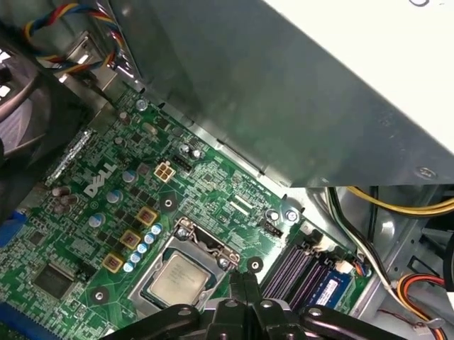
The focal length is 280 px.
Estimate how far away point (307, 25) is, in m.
0.062
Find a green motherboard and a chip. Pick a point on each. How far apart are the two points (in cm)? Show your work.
Green motherboard: pixel (142, 173), depth ~ 19.0 cm
Chip: pixel (52, 280), depth ~ 17.9 cm
Gap across the image ~ 8.8 cm
Depth gap = 19.0 - 17.9 = 1.1 cm
Straight-line distance = sqrt(gap across the image**2 + depth gap**2) = sqrt(8.8**2 + 1.1**2) = 8.9 cm
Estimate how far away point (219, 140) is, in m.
0.209
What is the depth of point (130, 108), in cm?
19.6
